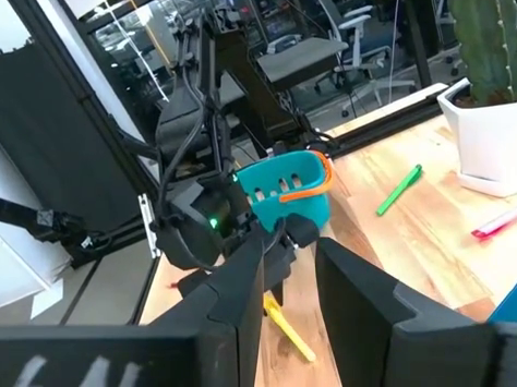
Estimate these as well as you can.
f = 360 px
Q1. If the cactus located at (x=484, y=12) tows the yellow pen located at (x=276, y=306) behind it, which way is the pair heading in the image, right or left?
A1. right

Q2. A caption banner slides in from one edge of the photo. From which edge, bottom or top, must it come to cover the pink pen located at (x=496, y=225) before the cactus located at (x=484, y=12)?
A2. bottom

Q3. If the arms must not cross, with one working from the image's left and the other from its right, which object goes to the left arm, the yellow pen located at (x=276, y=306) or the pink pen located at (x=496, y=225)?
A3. the yellow pen

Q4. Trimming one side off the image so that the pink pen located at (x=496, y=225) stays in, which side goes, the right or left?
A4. left

